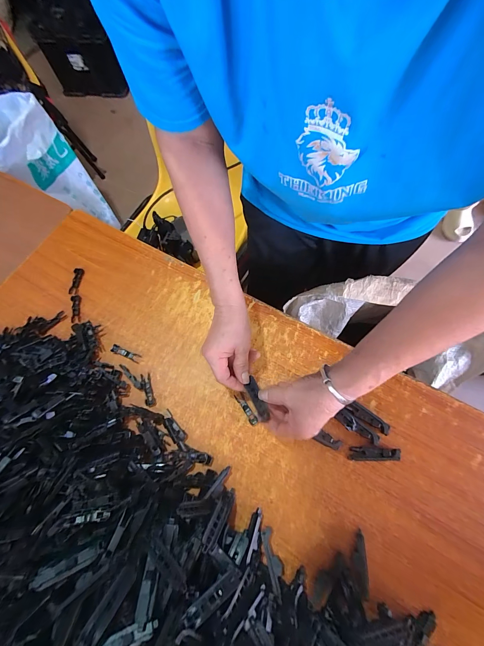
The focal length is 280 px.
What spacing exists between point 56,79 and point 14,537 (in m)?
2.277

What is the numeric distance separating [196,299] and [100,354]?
0.194m

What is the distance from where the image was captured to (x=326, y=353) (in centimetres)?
47.7

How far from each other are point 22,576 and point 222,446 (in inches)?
10.27

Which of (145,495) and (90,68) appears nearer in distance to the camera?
(145,495)

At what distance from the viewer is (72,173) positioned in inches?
39.66

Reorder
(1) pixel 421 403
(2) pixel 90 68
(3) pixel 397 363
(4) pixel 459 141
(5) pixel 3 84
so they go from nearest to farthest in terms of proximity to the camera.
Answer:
(4) pixel 459 141 → (3) pixel 397 363 → (1) pixel 421 403 → (5) pixel 3 84 → (2) pixel 90 68

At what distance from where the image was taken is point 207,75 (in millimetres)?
225

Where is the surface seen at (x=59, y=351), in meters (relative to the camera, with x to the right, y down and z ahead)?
(-0.288, 0.045, 0.441)

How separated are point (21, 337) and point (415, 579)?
0.697 metres

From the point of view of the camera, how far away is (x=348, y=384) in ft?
1.016

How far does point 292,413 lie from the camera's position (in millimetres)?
359

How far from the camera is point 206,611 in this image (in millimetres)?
302

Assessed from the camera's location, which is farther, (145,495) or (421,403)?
(421,403)

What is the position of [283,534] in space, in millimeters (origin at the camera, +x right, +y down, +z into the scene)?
(58, 297, 393)

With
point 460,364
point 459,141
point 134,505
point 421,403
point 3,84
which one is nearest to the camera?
point 459,141

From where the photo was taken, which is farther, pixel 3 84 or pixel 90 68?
pixel 90 68

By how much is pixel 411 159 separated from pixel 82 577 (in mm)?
526

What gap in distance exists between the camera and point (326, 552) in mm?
385

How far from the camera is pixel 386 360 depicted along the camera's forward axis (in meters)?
0.292

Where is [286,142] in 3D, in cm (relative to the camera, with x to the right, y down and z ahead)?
(3.9, -15.9, 24.6)

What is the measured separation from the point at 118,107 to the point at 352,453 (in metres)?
2.103

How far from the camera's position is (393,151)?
0.226 meters
